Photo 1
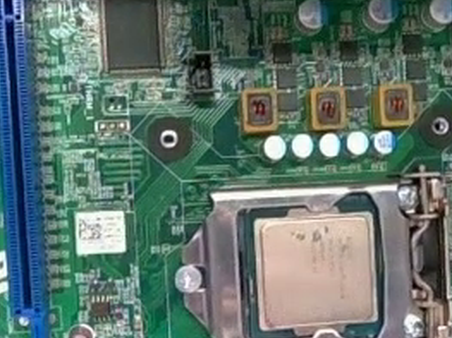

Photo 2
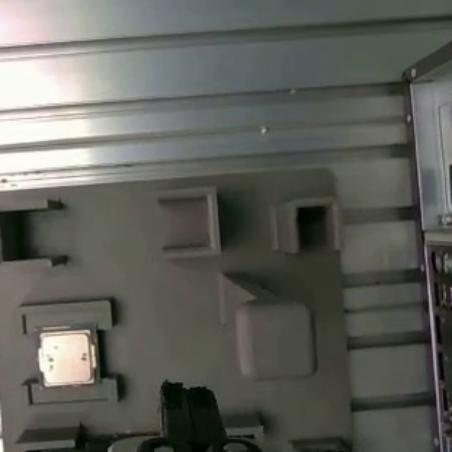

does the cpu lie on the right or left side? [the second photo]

left

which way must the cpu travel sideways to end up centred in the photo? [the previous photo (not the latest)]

left

